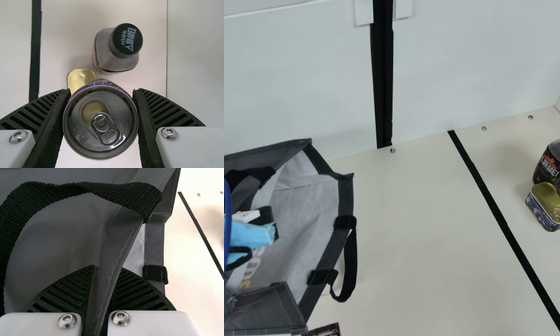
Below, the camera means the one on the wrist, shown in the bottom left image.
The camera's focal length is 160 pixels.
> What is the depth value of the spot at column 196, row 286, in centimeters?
The camera is 45.2 centimeters from the spot at column 196, row 286.
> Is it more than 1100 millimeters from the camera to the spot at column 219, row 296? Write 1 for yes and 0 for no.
0
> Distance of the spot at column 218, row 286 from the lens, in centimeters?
Roughly 47.4 centimeters.
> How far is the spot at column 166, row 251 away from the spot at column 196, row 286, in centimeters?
It comes to 13.1 centimeters.
